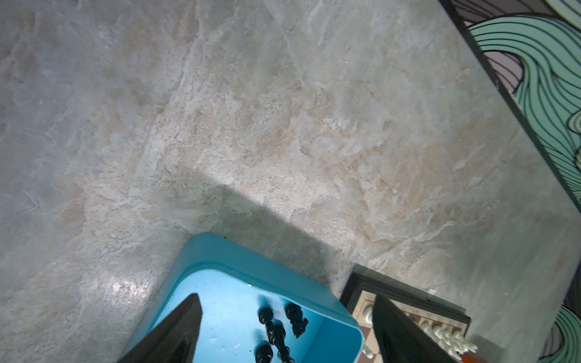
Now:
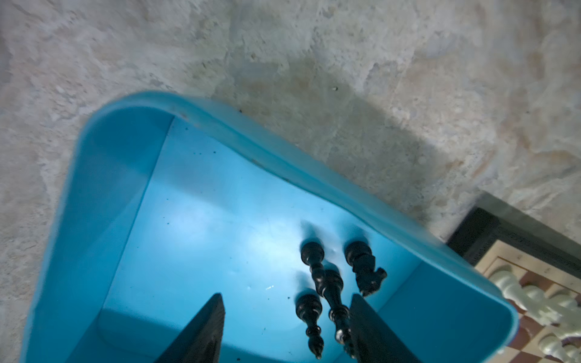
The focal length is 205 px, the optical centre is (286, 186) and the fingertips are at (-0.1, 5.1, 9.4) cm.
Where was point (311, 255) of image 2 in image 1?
[265, 317]
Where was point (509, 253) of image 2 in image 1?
[370, 296]
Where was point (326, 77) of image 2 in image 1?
[271, 217]
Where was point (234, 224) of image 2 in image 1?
[216, 304]
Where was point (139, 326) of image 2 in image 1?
out of view
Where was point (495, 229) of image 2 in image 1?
[360, 285]
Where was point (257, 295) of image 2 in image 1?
[229, 352]
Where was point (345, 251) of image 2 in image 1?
[285, 310]
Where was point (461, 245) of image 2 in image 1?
[346, 296]
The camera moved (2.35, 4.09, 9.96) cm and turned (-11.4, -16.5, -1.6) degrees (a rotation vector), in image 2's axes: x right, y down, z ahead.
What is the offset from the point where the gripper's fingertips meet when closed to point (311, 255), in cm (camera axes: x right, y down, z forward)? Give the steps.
In image 1: (265, 317)
Lens distortion: small, but non-square pixels can throw off triangulation
Depth by eye ≈ 13.2 cm
Right of the camera ≈ 1.6 cm
Down from the camera ≈ 4.1 cm
From the fingertips = (right, down, depth) - fingertips = (1.6, 4.1, 13.2) - (-0.1, 5.1, 9.4) = (1.7, -1.0, 3.8) cm
Is that point where the fingertips would close? no
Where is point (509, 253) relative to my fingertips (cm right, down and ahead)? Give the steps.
In image 1: (370, 296)
Lens distortion: small
With the camera's turn undone = (370, 296) rotated by (11.4, 16.5, 1.6) degrees = (435, 265)
Disparity in x = 435 - 509 = -74 px
Pixels from centre = 435 - 286 = 149 px
Depth = (focal length × move right - pixels from centre × move ahead) / disparity = (205 × 2.35 - 149 × 9.96) / (-74) = (481.75 - 1484.04) / (-74) = -1002.29 / (-74) = 13.5 cm
Right of the camera ≈ 14.8 cm
Down from the camera ≈ 4.1 cm
From the fingertips = (right, down, depth) - fingertips = (14.8, 4.1, 13.5) - (-0.1, 5.1, 9.4) = (14.9, -1.0, 4.1) cm
Is that point where the fingertips would close? no
